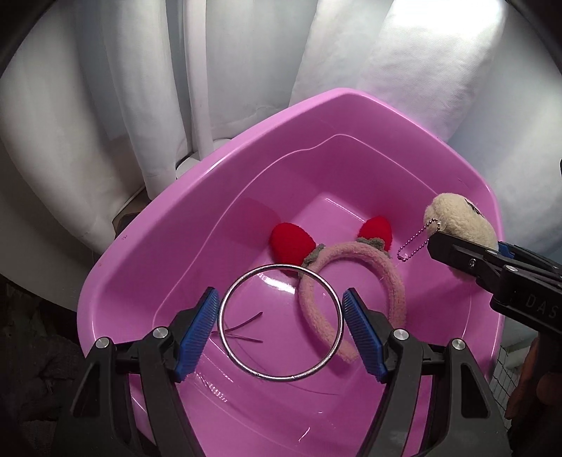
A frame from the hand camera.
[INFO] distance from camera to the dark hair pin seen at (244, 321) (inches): 9.8
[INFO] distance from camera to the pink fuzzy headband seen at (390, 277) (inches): 10.4
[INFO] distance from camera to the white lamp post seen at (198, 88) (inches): 9.0
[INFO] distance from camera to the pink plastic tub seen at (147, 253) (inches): 4.1
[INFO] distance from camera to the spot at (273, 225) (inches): 10.6
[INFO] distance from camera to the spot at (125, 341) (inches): 3.4
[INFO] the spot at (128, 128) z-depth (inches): 7.4
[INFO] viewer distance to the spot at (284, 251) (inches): 10.7
